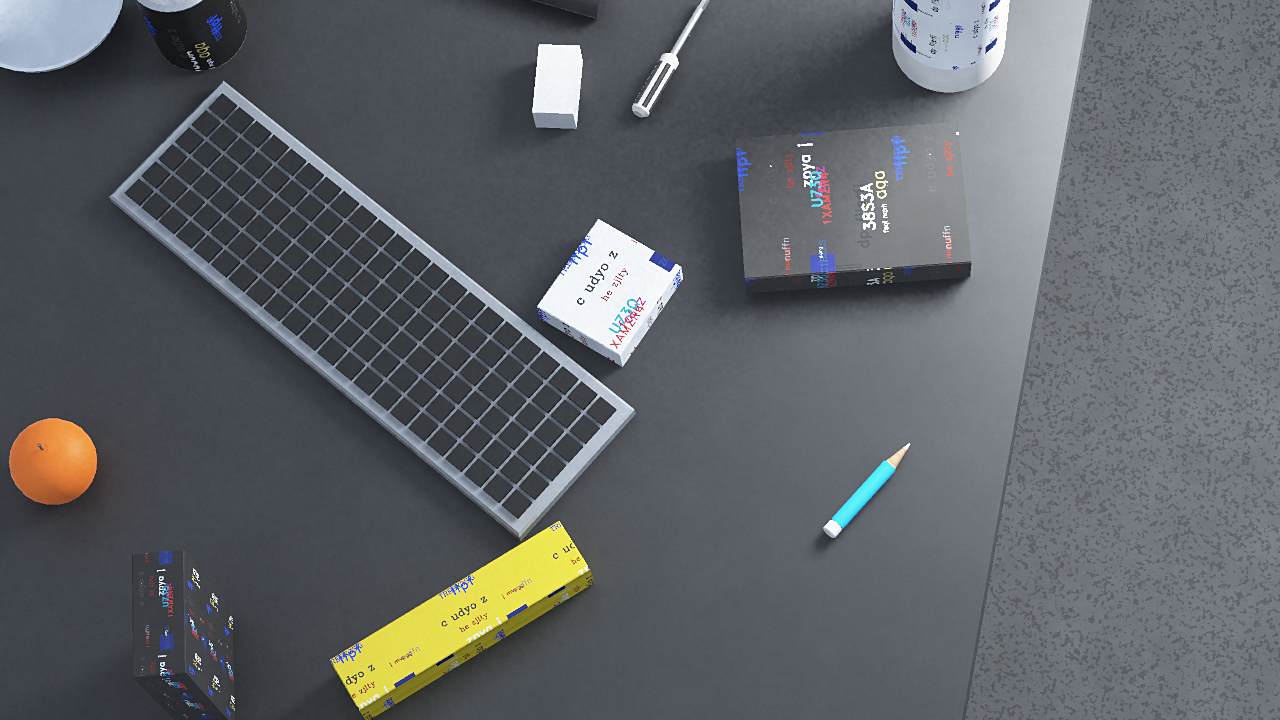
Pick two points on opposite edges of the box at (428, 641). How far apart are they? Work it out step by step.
Physical size ≈ 19.3 cm
Opposite edges: (348, 690), (577, 551)
Size in the image = sqrt((577 - 348)^2 + (690 - 551)^2) = 268 px
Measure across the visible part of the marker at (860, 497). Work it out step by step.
Physical size ≈ 9.3 cm
Opposite edges: (827, 534), (909, 444)
Size in the image = sqrt((909 - 827)^2 + (534 - 444)^2) = 122 px
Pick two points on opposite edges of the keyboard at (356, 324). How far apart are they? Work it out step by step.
Physical size ≈ 13.1 cm
Opposite edges: (317, 372), (425, 242)
Size in the image = sqrt((425 - 317)^2 + (372 - 242)^2) = 169 px
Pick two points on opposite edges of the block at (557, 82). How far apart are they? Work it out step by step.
Physical size ≈ 6.5 cm
Opposite edges: (553, 127), (561, 45)
Size in the image = sqrt((561 - 553)^2 + (127 - 45)^2) = 82 px
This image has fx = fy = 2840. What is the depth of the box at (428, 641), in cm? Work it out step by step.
Distance from the camera = focal length * physical size / size in the image = 2840 * 19.3 / 268 = 204.5 cm
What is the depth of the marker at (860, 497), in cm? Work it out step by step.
Distance from the camera = focal length * physical size / size in the image = 2840 * 9.3 / 122 = 216.5 cm
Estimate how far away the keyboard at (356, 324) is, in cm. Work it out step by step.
Distance from the camera = focal length * physical size / size in the image = 2840 * 13.1 / 169 = 220.1 cm
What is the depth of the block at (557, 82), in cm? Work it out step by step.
Distance from the camera = focal length * physical size / size in the image = 2840 * 6.5 / 82 = 225.1 cm
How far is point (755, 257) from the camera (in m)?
2.144
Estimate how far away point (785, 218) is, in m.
2.154
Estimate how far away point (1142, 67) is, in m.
2.991
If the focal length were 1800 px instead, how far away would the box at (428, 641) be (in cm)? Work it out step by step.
Distance from the camera = focal length * physical size / size in the image = 1800 * 19.3 / 268 = 129.6 cm
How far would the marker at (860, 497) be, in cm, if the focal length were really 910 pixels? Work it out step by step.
Distance from the camera = focal length * physical size / size in the image = 910 * 9.3 / 122 = 69.4 cm
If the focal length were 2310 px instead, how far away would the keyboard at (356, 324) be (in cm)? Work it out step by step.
Distance from the camera = focal length * physical size / size in the image = 2310 * 13.1 / 169 = 179.1 cm
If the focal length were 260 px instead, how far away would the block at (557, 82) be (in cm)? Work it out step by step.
Distance from the camera = focal length * physical size / size in the image = 260 * 6.5 / 82 = 20.6 cm
